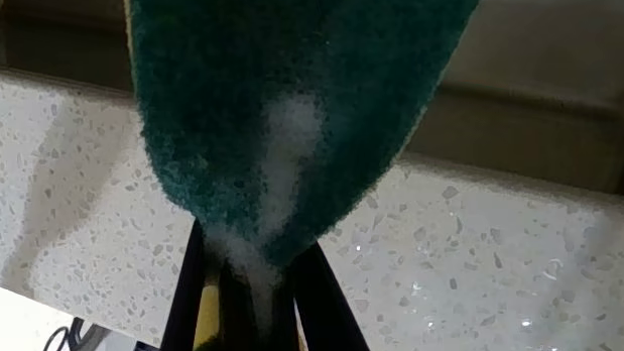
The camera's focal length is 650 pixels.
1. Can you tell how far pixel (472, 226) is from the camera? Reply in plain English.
It's roughly 23.1 centimeters from the lens.
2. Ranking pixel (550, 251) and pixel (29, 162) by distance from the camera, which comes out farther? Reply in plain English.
Pixel (29, 162) is more distant.
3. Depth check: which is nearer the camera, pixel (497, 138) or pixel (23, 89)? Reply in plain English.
Looks like pixel (23, 89).
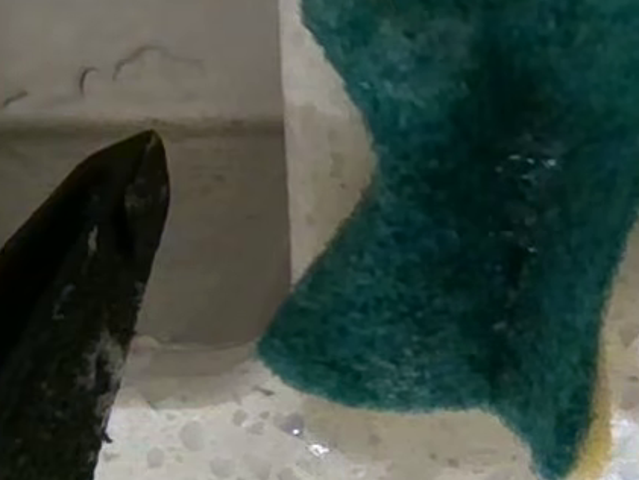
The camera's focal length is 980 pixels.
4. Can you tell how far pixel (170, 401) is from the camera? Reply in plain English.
It's roughly 15.4 centimeters from the lens.
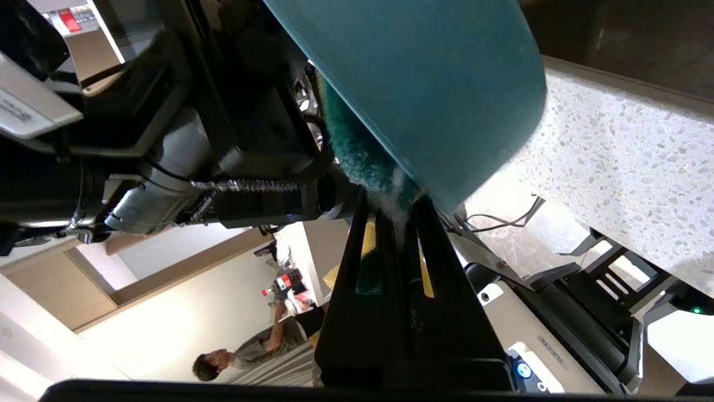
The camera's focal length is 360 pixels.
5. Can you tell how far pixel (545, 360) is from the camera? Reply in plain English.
It's roughly 35.8 centimeters from the lens.
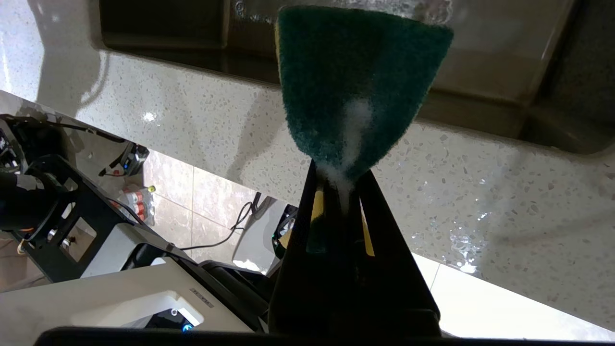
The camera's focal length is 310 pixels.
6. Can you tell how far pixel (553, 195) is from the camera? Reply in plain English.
It's roughly 20.3 centimeters from the lens.
